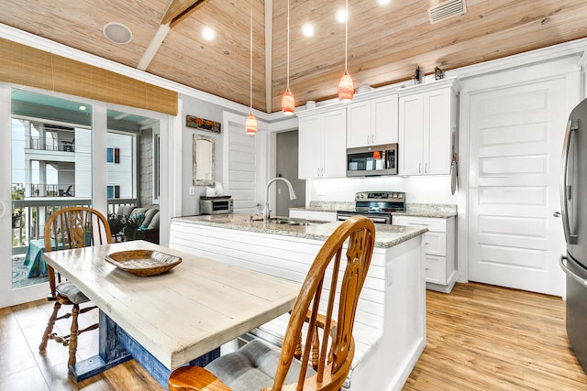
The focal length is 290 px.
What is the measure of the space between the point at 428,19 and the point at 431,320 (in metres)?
3.00

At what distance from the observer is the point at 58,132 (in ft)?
9.98

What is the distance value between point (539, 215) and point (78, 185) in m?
5.15

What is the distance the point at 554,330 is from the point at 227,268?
2.79 metres

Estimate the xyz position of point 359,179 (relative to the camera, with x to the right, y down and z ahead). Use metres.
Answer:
(1.03, -0.24, 4.48)

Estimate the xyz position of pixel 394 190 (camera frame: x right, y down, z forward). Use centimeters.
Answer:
(147, -7, 414)

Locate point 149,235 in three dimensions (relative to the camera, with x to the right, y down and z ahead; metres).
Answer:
(-1.88, 0.53, 3.72)

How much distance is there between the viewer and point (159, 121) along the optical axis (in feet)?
12.5

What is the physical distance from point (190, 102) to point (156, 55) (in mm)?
763

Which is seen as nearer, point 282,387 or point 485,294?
point 282,387

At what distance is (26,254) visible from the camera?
290 cm

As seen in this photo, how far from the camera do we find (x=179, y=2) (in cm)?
283

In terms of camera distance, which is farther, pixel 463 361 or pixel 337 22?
pixel 337 22

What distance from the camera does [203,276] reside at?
57.4 inches

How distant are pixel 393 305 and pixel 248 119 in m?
2.02

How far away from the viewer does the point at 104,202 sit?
328cm

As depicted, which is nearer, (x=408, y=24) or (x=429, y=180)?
(x=408, y=24)

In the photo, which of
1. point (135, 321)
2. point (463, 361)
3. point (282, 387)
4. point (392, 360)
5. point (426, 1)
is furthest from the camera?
point (426, 1)

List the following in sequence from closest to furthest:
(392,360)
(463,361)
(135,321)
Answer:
1. (135,321)
2. (392,360)
3. (463,361)

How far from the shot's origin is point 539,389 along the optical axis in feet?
5.64

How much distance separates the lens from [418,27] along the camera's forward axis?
3.08m

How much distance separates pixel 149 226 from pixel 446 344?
3.49 m

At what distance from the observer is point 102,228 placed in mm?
2867
